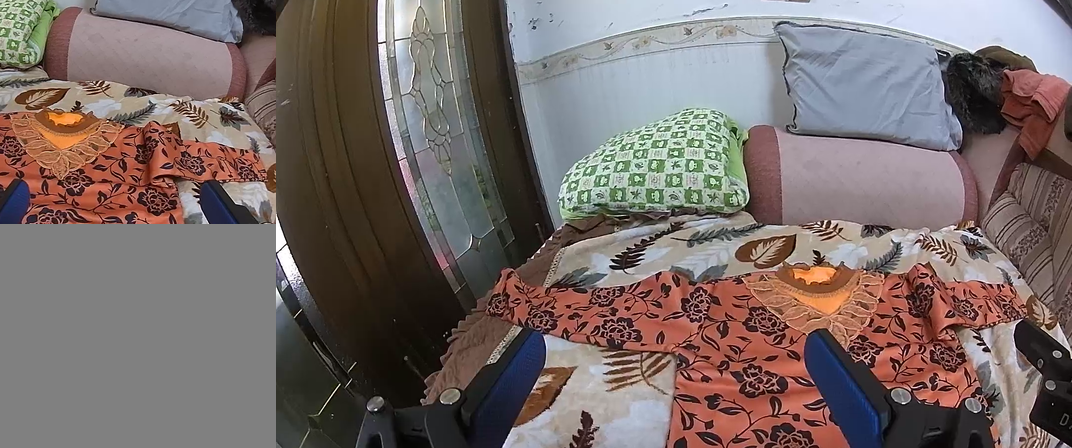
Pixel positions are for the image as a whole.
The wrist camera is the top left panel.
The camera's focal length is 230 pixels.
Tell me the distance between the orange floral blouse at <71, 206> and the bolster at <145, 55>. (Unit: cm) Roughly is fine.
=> 59
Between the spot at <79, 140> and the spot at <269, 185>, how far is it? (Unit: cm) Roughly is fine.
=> 50
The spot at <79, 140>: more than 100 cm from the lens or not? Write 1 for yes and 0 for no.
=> 0
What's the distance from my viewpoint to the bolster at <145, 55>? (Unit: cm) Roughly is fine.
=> 79
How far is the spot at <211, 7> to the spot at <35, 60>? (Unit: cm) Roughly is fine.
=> 71
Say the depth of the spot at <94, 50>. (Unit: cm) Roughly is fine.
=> 76
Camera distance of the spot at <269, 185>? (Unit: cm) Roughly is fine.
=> 50
